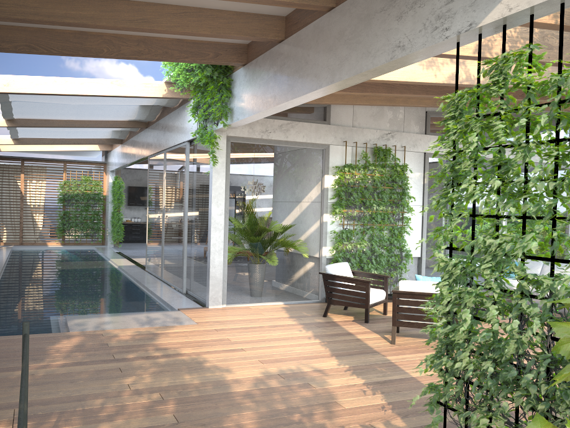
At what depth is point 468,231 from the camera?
141 inches

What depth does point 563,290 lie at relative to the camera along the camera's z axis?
113 inches

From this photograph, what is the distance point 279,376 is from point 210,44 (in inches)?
165

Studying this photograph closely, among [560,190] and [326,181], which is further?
[326,181]

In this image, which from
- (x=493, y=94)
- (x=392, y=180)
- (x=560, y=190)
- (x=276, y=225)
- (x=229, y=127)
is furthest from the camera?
(x=392, y=180)

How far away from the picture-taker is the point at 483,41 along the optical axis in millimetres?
5930

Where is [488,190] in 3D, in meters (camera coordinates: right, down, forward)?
(1.23, -0.14, 3.33)

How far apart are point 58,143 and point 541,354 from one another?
1605 cm

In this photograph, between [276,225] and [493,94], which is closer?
[493,94]

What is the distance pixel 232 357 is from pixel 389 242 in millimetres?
4606

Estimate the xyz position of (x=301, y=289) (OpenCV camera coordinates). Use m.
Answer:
(0.28, 1.25, 9.13)

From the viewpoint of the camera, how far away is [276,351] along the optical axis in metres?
5.98

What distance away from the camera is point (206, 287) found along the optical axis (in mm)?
8901

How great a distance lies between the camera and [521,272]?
3123 millimetres

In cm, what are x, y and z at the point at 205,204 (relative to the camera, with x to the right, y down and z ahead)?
(-131, -15, 904)

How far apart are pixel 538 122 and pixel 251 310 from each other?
19.4 ft

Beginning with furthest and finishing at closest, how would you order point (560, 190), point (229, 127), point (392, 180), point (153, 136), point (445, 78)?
1. point (153, 136)
2. point (392, 180)
3. point (229, 127)
4. point (445, 78)
5. point (560, 190)

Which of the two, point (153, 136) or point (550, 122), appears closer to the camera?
point (550, 122)

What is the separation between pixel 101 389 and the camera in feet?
15.1

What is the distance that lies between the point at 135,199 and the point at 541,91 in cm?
2075

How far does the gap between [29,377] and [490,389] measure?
385cm

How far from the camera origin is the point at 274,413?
4182mm

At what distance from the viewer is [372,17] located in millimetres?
4480
